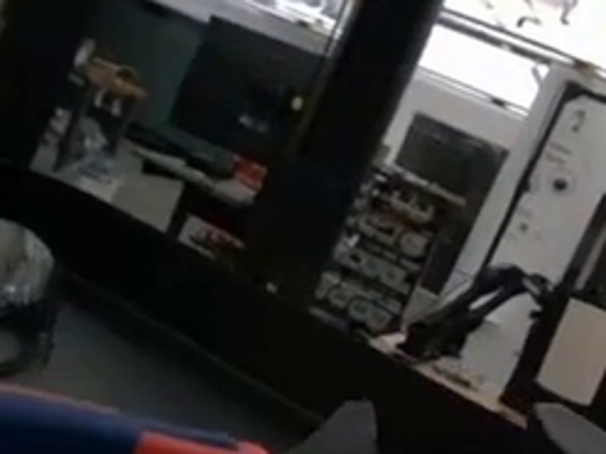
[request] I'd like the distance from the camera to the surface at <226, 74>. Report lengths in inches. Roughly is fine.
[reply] 102 inches
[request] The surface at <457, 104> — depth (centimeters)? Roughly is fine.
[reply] 452 centimeters
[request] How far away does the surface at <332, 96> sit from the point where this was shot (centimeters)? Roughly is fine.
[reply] 129 centimeters
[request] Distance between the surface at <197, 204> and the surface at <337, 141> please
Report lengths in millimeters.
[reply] 1605 millimeters
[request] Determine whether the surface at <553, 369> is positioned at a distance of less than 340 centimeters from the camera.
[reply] yes
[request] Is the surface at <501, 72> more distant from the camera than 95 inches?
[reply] yes
